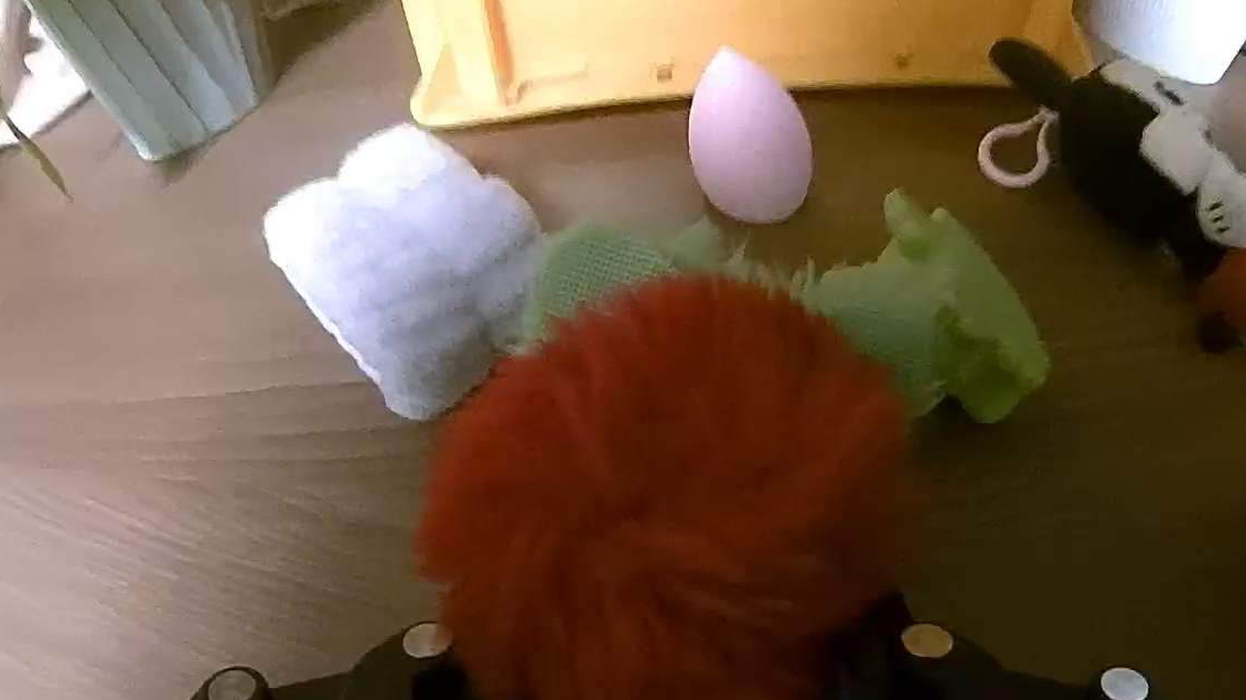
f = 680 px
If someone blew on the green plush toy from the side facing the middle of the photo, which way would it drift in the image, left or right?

right

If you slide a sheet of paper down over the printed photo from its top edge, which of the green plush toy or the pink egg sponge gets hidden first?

the pink egg sponge

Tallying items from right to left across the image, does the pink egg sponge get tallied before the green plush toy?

no

